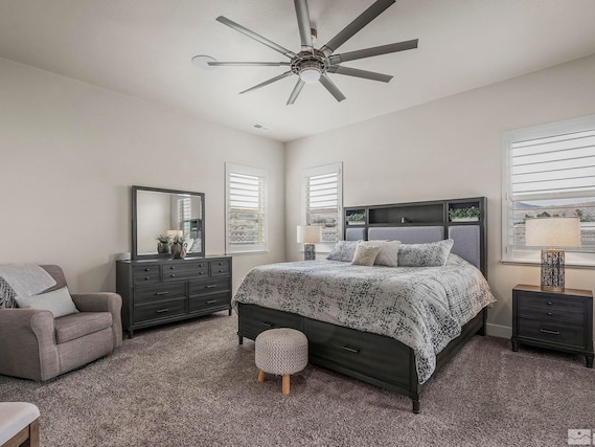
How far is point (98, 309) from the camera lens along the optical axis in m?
3.30

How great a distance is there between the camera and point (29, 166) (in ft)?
11.5

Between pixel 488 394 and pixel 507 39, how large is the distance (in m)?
3.11

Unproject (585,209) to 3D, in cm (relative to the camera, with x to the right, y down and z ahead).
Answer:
(302, -14, 336)

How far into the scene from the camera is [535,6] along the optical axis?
8.36ft

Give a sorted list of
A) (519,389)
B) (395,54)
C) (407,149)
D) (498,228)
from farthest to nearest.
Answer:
(407,149) → (498,228) → (395,54) → (519,389)

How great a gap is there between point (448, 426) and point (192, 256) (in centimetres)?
388

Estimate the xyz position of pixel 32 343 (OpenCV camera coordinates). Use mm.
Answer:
(-2189, 994, 2635)

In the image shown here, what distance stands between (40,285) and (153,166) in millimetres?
2054

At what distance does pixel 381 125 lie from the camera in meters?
5.01

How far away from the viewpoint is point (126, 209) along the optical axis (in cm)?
427

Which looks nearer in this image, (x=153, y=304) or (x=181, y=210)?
(x=153, y=304)

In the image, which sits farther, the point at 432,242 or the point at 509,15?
the point at 432,242

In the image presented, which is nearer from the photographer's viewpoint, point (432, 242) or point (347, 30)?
point (347, 30)

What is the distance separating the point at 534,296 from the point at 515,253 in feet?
2.39

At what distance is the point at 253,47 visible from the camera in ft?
10.1

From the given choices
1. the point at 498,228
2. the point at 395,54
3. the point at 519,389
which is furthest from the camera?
the point at 498,228

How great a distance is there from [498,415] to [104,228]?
4458mm

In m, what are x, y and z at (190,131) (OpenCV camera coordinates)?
(-1.67, -1.44, 4.98)

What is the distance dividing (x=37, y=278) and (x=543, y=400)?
4513 millimetres

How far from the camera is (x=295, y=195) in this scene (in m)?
6.19

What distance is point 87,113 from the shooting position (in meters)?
3.92

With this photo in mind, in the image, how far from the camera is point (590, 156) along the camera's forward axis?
131 inches
